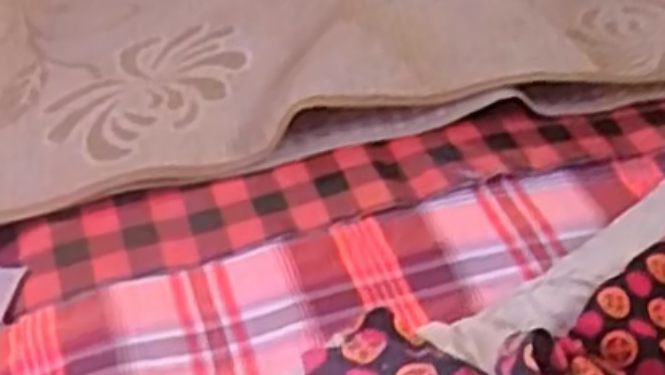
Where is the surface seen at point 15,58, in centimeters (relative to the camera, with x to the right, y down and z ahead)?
(-30.2, -12.3, 104.0)

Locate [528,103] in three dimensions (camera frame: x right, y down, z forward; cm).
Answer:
(17.8, -7.6, 97.1)

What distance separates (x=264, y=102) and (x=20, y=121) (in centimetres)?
21.8

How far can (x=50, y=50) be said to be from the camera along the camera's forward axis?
41.54 inches

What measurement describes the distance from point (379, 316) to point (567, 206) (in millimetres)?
289

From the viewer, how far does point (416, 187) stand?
91.0cm

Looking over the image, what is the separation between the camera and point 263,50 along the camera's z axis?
1.042 meters

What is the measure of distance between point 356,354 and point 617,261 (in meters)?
0.242

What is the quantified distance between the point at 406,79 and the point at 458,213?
0.144 meters

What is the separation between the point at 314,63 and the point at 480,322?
34.9 centimetres

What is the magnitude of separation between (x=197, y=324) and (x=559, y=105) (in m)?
0.390

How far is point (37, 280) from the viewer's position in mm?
853

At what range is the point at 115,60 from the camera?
3.402ft

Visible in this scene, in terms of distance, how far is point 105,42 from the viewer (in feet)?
3.459

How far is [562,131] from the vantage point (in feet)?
3.179

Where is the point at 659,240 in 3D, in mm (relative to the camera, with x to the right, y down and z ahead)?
(237, 38, 780)

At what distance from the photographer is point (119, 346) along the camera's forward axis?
2.583 feet

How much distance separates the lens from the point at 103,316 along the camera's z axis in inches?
31.79
